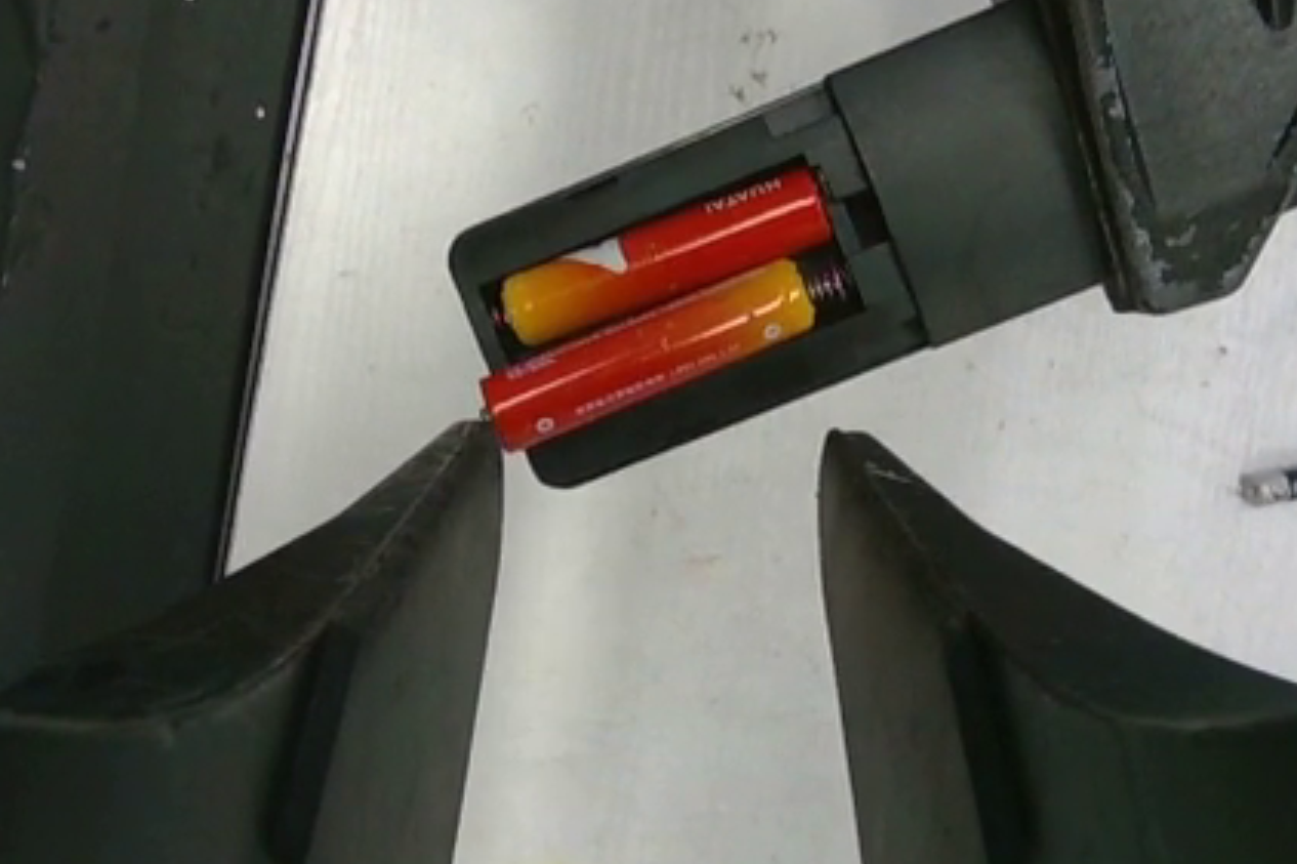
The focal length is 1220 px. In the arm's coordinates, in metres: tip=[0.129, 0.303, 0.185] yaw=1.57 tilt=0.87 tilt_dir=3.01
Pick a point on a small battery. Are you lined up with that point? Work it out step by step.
Small battery: at (729, 235)
Where the gripper would land if lowered vertically: (646, 454)
Gap right in the picture ≈ 0.009 m
Gap up in the picture ≈ 0.028 m
Picture right, in the arm's axes = (cos(yaw), sin(yaw)) = (cos(1.57), sin(1.57)) = (0.001, 1.000)
Picture up, in the arm's axes = (-sin(yaw), cos(yaw)) = (-1.000, 0.001)
Move = gap right * picture right + gap up * picture up = 0.009 * (0.001, 1.000) + 0.028 * (-1.000, 0.001) = (-0.028, 0.009) m
Target = tip + move = (0.129, 0.303) + (-0.028, 0.009) = (0.101, 0.312) m
Distance to move = sqrt((-0.028)^2 + 0.009^2) = 0.029 m
Lined up (within 0.02 m)? 0.029 >= 0.02, so no
